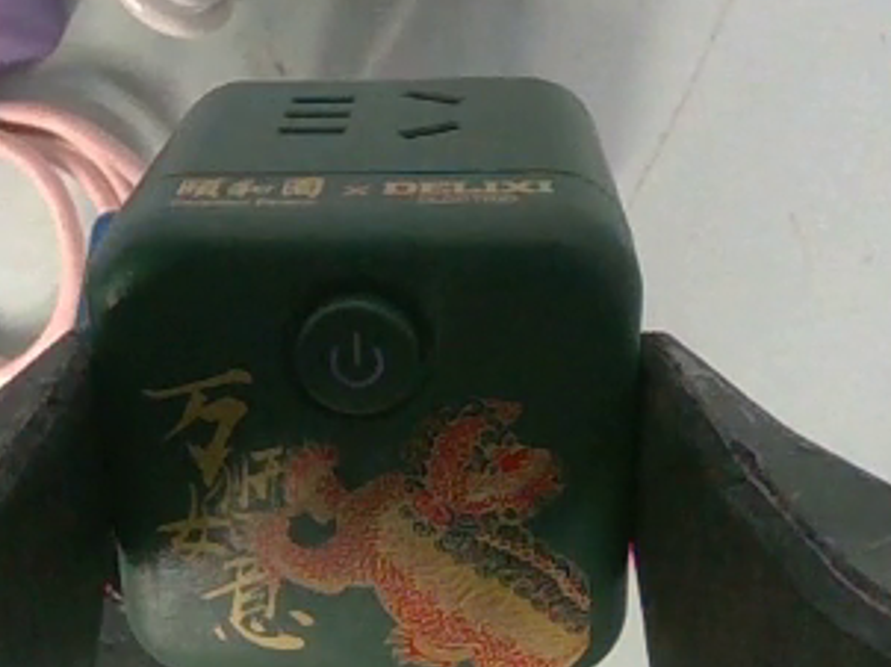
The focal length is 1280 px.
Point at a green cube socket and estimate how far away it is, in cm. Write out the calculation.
Location: (364, 267)
Endpoints: (92, 379), (635, 379)
Apparent size = 635 - 92 = 543 px
Physical size: about 5.4 cm
Distance = focal length * physical size / apparent size = 1280 * 5.4 / 543 = 12.7 cm
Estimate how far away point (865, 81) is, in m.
0.315
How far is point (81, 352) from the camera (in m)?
0.131
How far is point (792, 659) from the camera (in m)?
0.079
